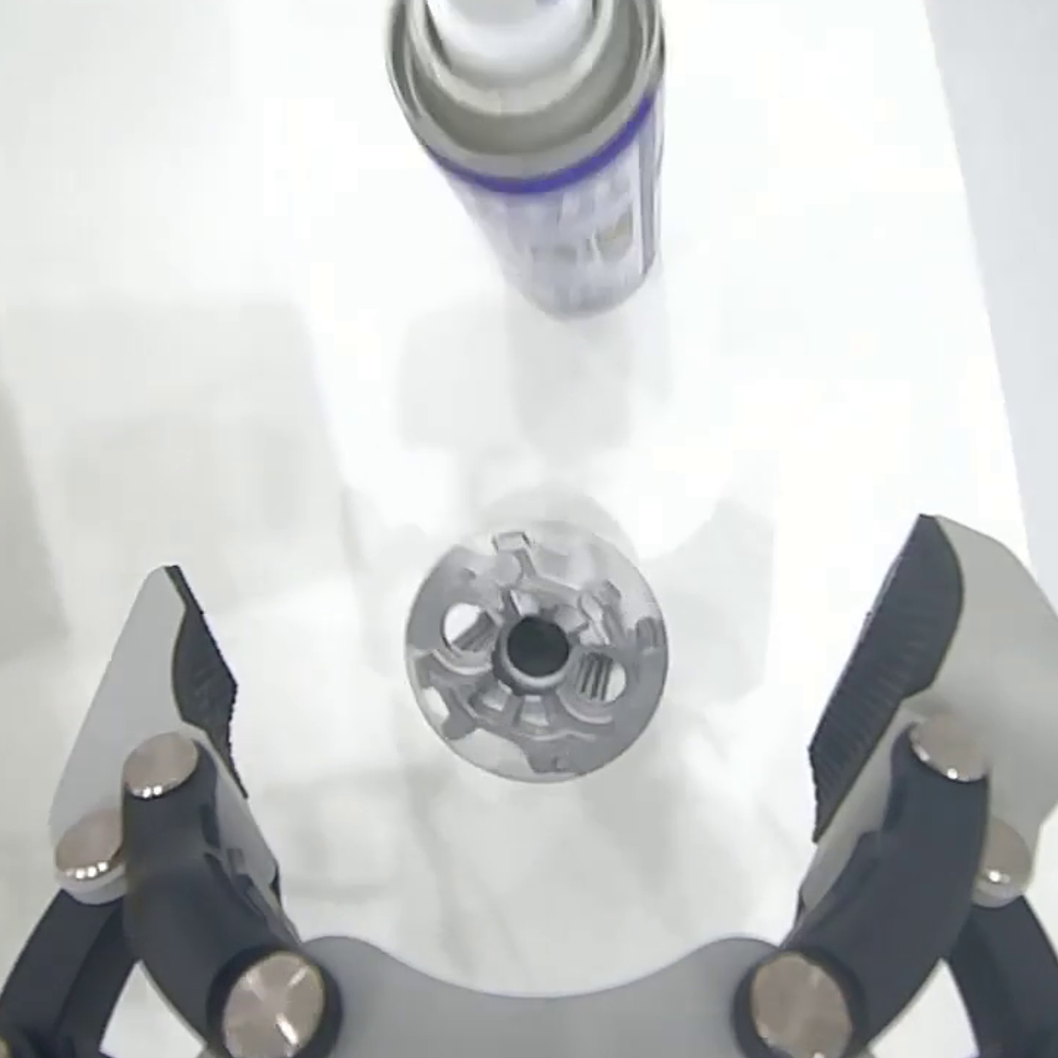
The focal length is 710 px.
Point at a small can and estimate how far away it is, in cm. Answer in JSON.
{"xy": [523, 10], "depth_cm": 9.4}
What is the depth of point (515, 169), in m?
0.11
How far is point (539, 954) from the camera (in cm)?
21.6
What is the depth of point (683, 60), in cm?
19.3
